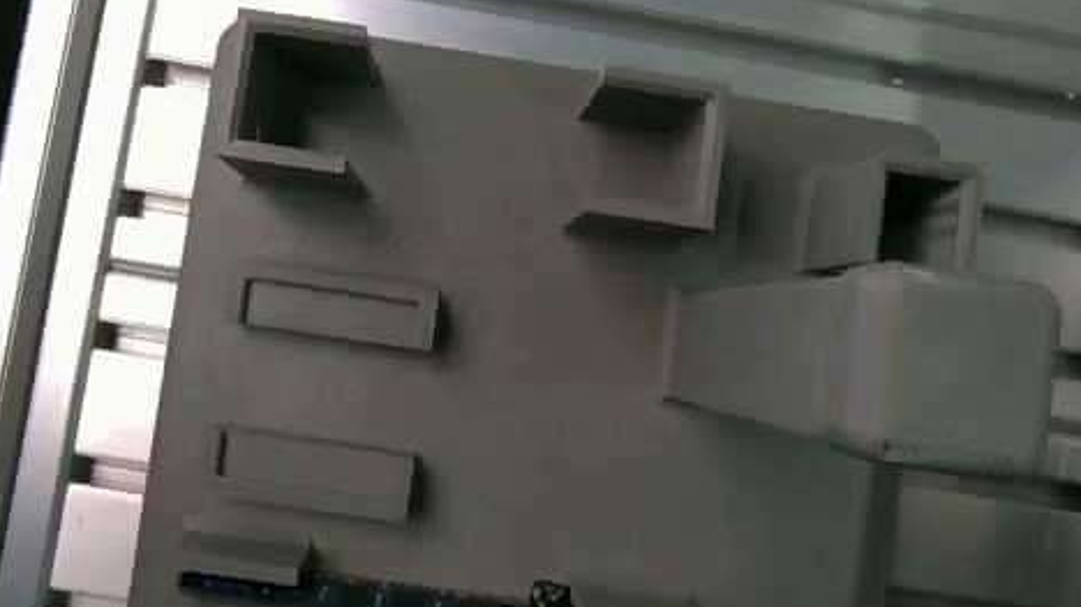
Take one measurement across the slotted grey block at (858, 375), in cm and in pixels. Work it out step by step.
Physical span ≈ 2.7 cm
Edge pixels: (849, 447), (872, 266)
Apparent span = √((872 − 849)² + (447 − 266)²) = 182 px
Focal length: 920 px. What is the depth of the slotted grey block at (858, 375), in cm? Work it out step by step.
Distance from the camera = focal length × physical span / apparent span = 920 × 2.7 / 182 = 13.6 cm
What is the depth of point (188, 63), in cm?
27.1
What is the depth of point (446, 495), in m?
0.262
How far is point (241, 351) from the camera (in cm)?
26.2
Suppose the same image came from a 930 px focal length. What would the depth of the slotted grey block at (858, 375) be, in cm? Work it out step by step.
Distance from the camera = focal length × physical span / apparent span = 930 × 2.7 / 182 = 13.8 cm
